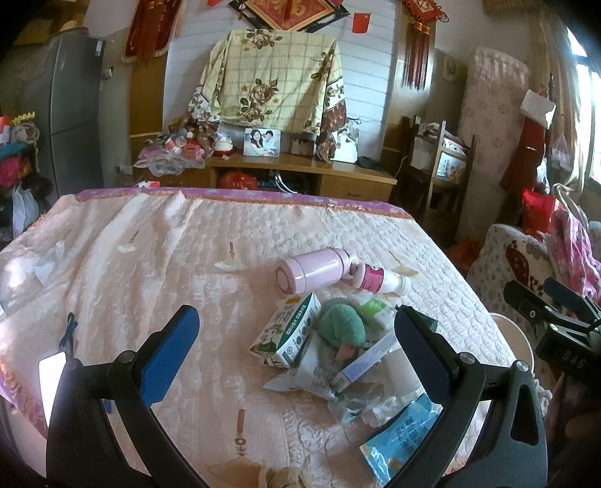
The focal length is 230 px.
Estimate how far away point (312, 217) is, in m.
0.669
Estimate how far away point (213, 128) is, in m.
1.332
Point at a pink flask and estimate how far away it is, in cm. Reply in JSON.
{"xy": [316, 270], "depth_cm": 37.3}
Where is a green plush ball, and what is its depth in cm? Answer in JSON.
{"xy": [341, 326], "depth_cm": 27.4}
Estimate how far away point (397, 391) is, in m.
0.208
